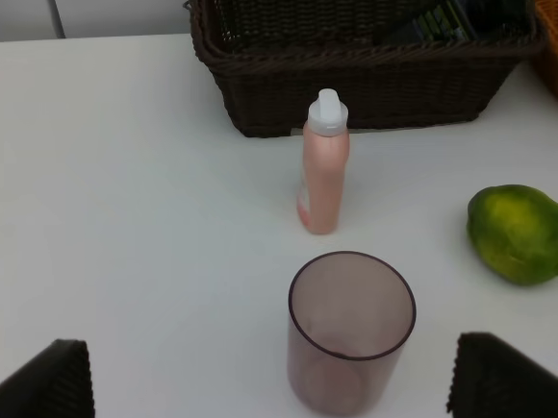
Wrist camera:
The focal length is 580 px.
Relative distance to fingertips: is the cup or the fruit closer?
the cup
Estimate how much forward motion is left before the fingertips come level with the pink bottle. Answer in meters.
0.294 m
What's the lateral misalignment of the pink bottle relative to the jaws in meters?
right: 0.047 m
